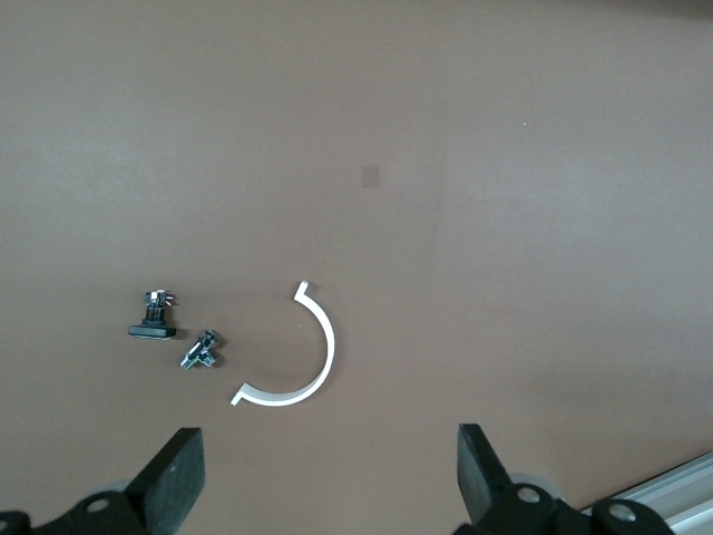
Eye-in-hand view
The surface at (41, 494) lies at a distance from the black clip near (153, 320) of about 31.7 cm.
The distance between the lens and the surface at (353, 73) is 55.7 cm.
Measured from the camera, the black clip near (153, 320) is 57.6 cm away.
The surface at (85, 454) appears at a camera distance of 61.3 cm.
From the lens, the surface at (426, 463) is about 61.4 cm away.
Measured point to point, the surface at (681, 502) and the surface at (426, 463) are 34.0 cm apart.
The camera is separated from the surface at (517, 177) by 57.1 cm.
